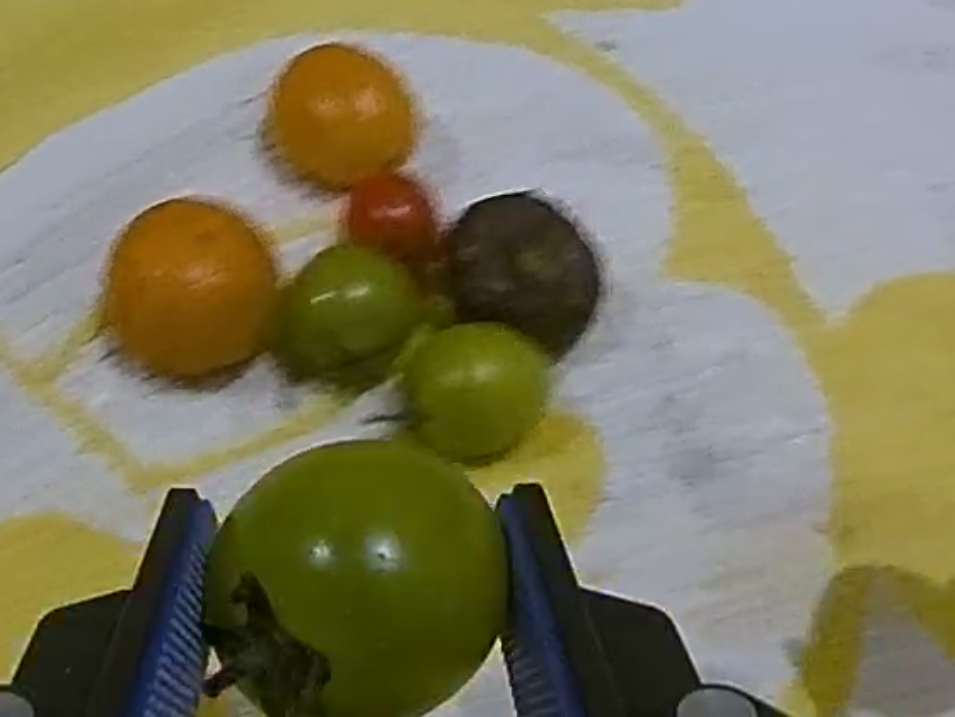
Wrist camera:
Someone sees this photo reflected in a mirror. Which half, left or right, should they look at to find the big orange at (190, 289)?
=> right
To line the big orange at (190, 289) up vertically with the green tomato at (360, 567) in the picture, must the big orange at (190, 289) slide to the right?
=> yes
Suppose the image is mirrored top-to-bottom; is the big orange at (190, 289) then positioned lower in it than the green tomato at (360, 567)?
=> yes
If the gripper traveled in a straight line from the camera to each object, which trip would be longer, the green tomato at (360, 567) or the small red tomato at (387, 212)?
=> the small red tomato
